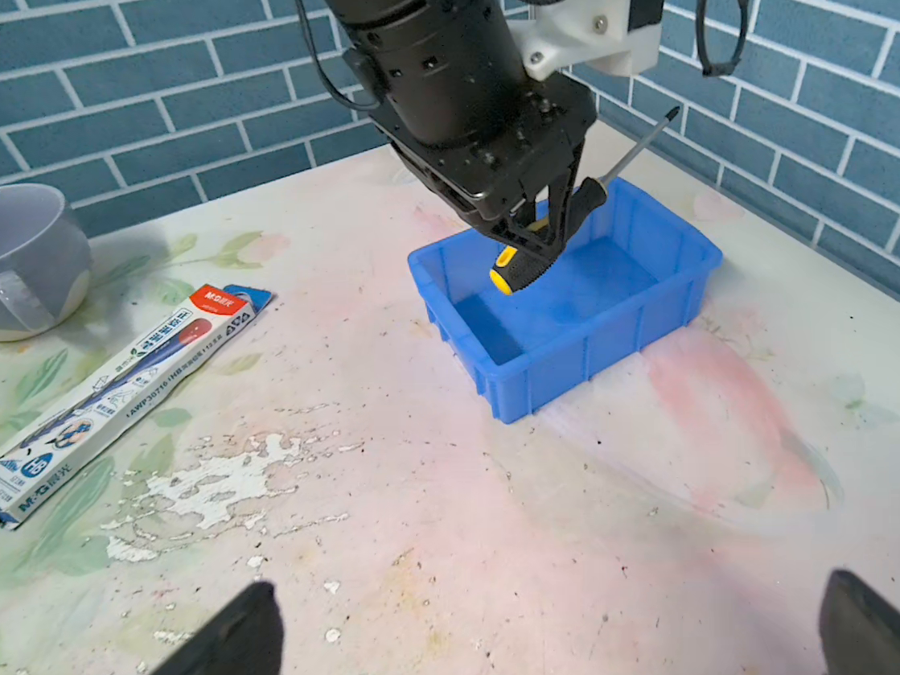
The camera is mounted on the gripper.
In this image, is the screwdriver less than 45 cm from the tips of the fingers? Yes or no?
Yes.
